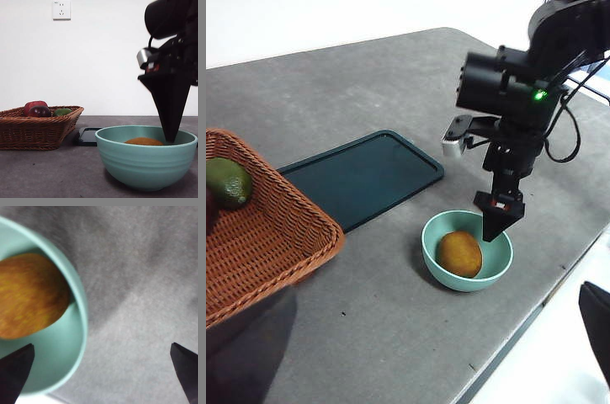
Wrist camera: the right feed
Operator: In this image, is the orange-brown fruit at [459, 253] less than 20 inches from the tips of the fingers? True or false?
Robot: true
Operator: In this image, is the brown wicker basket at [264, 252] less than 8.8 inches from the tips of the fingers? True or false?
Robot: false
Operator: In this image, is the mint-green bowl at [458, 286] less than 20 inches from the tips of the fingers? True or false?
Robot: true
